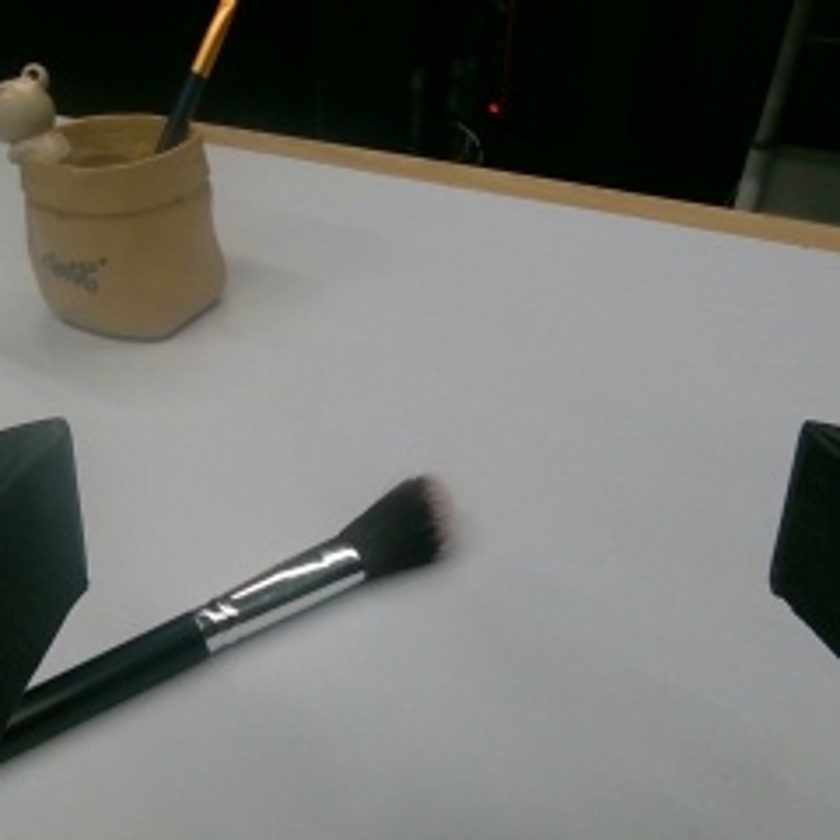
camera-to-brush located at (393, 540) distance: 0.209 meters.
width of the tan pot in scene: 0.078 meters.
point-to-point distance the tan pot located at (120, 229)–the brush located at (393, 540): 0.174 meters.
